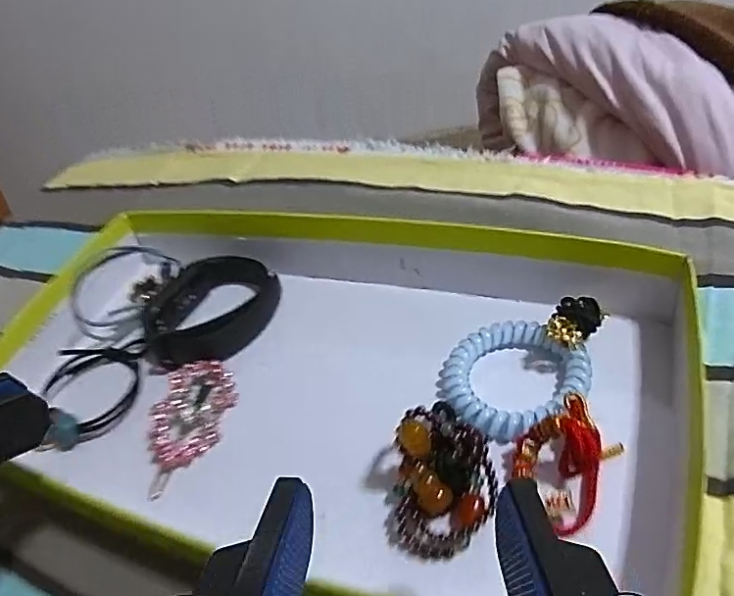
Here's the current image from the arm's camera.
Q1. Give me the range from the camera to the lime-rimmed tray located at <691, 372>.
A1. 17.5 centimeters

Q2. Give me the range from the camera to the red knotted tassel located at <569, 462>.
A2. 17.7 centimeters

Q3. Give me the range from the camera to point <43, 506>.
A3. 20.5 centimeters

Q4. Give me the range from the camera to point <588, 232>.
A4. 27.6 centimeters

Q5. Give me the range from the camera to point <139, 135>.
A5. 123.2 centimeters

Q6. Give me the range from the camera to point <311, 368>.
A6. 23.9 centimeters

